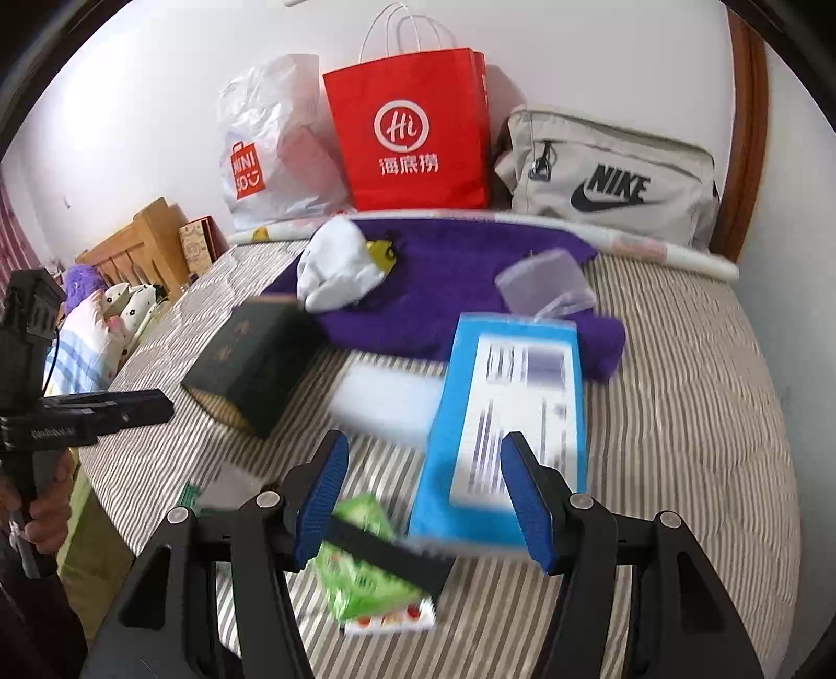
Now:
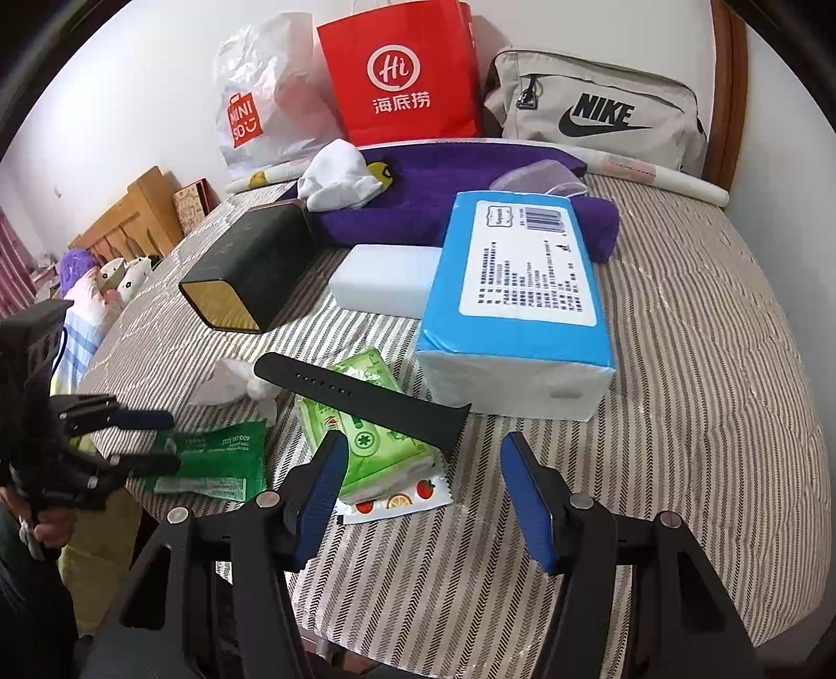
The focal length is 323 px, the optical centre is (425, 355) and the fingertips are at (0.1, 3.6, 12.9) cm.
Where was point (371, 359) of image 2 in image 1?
[368, 505]
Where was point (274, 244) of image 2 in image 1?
[272, 353]
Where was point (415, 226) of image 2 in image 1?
[415, 341]
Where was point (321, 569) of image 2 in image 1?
[326, 662]
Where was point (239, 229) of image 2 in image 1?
[237, 328]
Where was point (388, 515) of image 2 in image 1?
[381, 631]
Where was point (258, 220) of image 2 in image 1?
[256, 321]
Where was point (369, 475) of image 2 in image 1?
[366, 610]
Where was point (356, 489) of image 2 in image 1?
[355, 615]
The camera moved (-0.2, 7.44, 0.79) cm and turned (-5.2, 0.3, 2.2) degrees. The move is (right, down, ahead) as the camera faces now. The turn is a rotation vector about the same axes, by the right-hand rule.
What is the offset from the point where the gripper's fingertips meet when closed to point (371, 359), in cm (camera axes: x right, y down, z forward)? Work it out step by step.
Same point in image 1: (368, 505)
Lens distortion: too large to triangulate
Depth ≈ 18.0 cm
Right of the camera = (x − centre x) × depth ÷ focal length = (371 − 425) × 18.0 ÷ 323 = -3.0 cm
Down from the camera = (y − centre y) × depth ÷ focal length = (359 − 355) × 18.0 ÷ 323 = 0.2 cm
Offset = (right, down, depth) − fingertips = (-3.0, 0.2, 18.0) − (0.1, 3.6, 12.9) = (-3.1, -3.4, 5.1) cm
Would closing now pinch that exact spot? no
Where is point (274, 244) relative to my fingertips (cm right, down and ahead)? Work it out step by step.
Same point in image 1: (272, 353)
Lens distortion: too large to triangulate
Depth ≈ 23.8 cm
Right of the camera ≈ -12.6 cm
Down from the camera ≈ -9.3 cm
Offset = (right, down, depth) − fingertips = (-12.6, -9.3, 23.8) − (0.1, 3.6, 12.9) = (-12.7, -12.9, 10.9) cm
Would closing now pinch that exact spot? no
